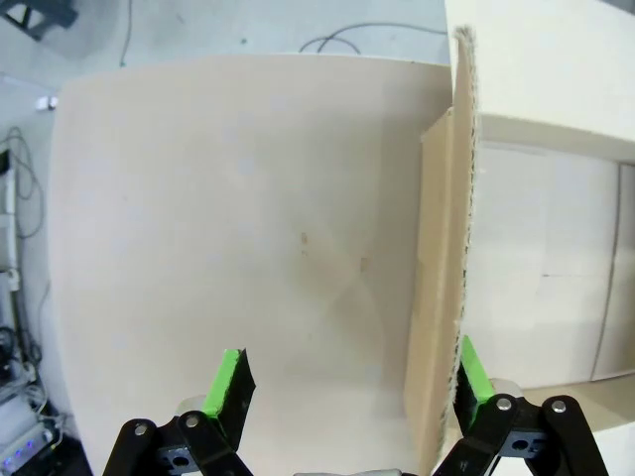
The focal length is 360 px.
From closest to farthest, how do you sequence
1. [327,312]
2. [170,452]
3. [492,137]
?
[170,452]
[492,137]
[327,312]

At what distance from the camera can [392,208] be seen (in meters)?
0.312

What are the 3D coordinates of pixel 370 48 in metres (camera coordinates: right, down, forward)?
(0.188, -0.691, 1.136)

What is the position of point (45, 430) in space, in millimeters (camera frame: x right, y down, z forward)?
(-1461, 1007, 1335)

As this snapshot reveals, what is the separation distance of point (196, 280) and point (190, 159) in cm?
11.8

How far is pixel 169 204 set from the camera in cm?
33.5

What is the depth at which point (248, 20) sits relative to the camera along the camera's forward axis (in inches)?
45.90

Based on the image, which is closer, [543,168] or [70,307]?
[543,168]

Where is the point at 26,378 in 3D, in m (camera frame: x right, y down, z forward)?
(-1.582, 0.734, 1.391)

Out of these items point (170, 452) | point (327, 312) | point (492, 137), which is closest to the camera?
point (170, 452)

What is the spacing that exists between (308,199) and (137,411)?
1.072 ft

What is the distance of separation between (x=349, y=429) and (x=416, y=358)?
0.380ft

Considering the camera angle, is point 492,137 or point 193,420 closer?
point 193,420

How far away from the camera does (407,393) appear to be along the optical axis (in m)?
0.318

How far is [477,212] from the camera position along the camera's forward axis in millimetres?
302

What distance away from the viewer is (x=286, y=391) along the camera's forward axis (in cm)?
34.3

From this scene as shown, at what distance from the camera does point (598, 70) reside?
19.2 centimetres

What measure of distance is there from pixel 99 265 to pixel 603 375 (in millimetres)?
594

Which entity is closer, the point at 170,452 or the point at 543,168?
the point at 170,452

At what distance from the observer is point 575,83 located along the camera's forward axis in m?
0.196

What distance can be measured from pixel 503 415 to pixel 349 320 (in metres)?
0.245

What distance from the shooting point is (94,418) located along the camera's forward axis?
0.381m

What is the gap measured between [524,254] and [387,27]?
1.140 meters
